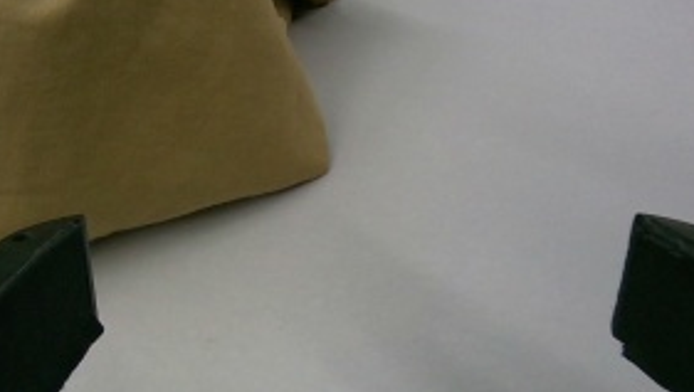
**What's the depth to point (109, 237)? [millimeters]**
216

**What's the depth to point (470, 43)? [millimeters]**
246

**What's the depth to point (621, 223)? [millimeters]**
177

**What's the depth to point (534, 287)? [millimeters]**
169

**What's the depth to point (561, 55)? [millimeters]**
230

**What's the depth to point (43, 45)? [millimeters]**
165

